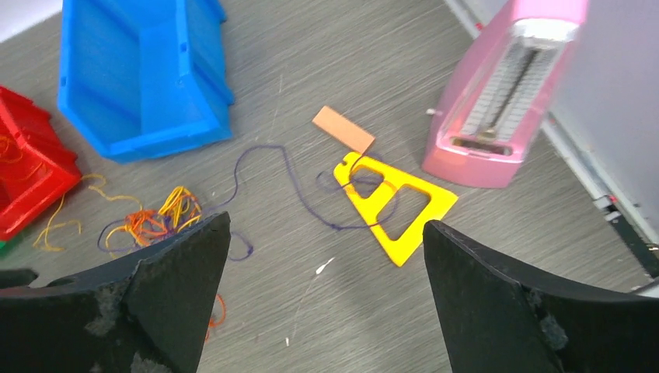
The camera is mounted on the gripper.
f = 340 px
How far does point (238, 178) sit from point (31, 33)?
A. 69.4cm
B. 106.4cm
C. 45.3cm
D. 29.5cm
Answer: C
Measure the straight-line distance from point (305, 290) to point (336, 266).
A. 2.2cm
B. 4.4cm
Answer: B
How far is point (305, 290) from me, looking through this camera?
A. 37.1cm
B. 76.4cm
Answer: A
